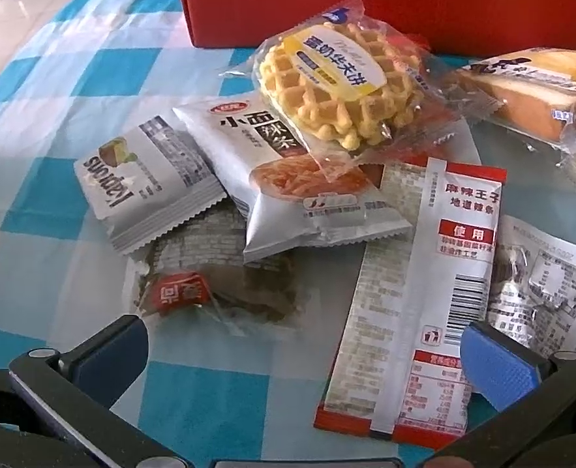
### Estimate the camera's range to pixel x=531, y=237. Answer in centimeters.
21.0

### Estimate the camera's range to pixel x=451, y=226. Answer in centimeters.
20.7

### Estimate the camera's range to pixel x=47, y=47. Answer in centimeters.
34.9

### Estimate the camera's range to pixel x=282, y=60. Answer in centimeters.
23.5

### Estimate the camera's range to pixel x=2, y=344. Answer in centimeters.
21.0

